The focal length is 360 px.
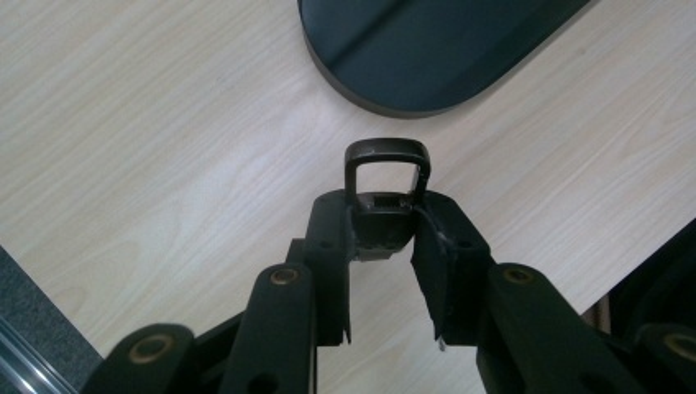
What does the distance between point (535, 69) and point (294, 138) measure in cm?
18.1

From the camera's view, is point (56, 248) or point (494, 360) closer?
point (494, 360)

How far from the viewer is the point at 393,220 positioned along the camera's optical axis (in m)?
0.11

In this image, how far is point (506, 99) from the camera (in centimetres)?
25.6

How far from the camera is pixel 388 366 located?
26.0 cm

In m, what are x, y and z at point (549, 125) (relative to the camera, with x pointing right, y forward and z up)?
(0.146, 0.258, 0.052)

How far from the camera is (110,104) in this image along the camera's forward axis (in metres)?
0.24

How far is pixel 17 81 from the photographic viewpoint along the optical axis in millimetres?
241

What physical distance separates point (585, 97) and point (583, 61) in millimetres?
26

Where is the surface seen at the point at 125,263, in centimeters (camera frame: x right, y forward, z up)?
(-15.7, 24.9, -4.7)

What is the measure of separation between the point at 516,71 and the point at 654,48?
4.12 inches

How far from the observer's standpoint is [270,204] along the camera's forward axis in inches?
9.91

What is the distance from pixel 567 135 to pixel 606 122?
0.103 feet

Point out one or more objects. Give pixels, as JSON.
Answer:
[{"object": "small key fob", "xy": [386, 192]}]

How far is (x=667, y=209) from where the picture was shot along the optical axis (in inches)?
10.39

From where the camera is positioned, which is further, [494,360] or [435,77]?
[435,77]

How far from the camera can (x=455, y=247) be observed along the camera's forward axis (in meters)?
0.08
